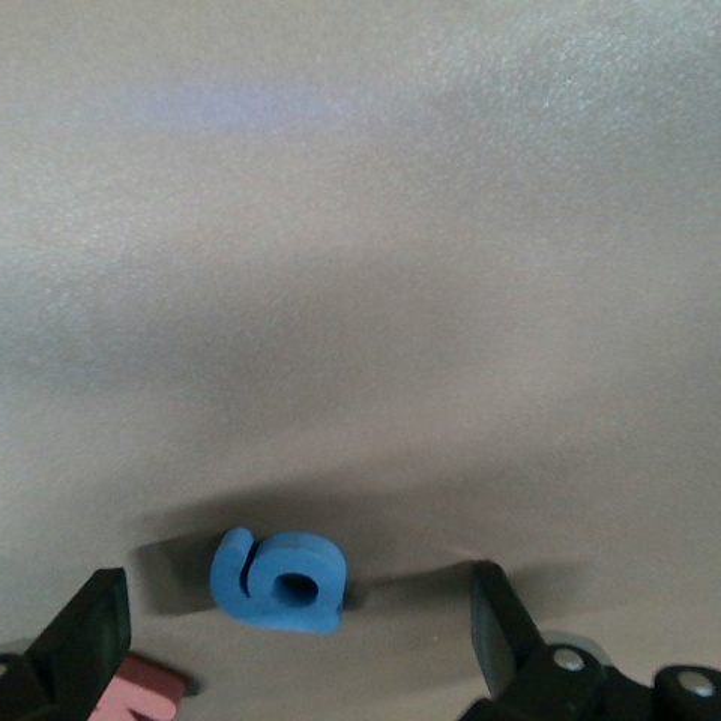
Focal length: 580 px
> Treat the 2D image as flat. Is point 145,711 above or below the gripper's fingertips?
below
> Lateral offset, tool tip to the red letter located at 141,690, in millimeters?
left: 42 mm
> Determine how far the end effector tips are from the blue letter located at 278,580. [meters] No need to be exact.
approx. 0.02 m
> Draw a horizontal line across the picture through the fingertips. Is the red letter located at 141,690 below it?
yes
